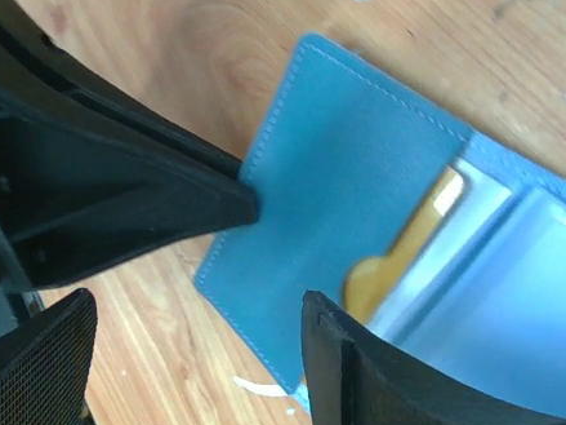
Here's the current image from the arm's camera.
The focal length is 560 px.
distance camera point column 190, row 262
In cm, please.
About 22.0 cm.

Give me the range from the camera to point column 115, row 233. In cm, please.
About 18.1 cm.

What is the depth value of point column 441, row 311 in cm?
About 15.3 cm.

